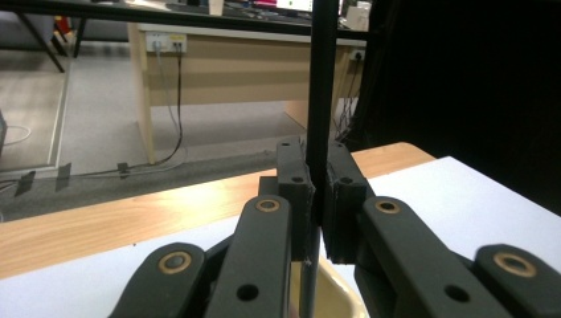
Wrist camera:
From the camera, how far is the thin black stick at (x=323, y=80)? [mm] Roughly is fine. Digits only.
81
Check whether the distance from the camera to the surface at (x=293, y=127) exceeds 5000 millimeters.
no
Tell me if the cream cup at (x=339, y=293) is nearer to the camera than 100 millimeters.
no
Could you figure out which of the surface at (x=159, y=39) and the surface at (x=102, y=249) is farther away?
surface at (x=159, y=39)
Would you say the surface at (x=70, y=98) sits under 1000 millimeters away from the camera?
no
